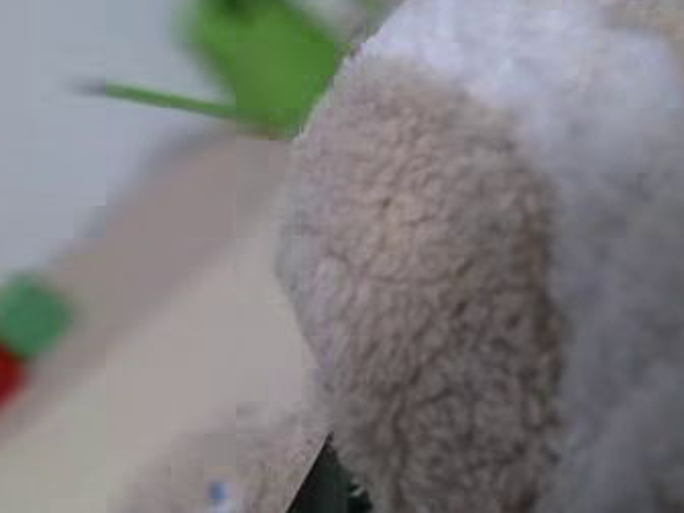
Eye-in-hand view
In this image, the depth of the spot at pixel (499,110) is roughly 6.6 centimetres.
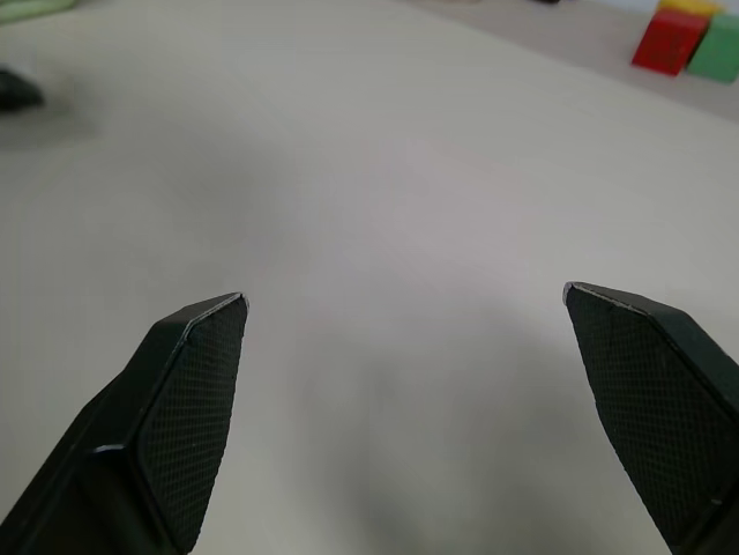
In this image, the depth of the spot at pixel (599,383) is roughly 8.7 centimetres.
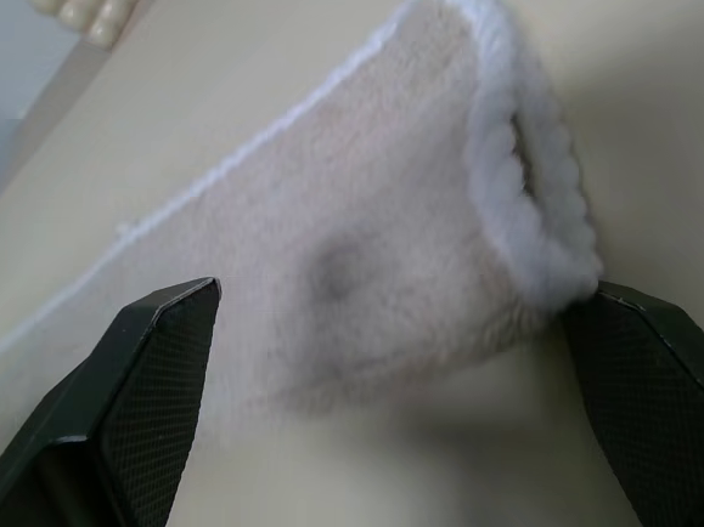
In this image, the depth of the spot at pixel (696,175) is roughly 8.2 centimetres.
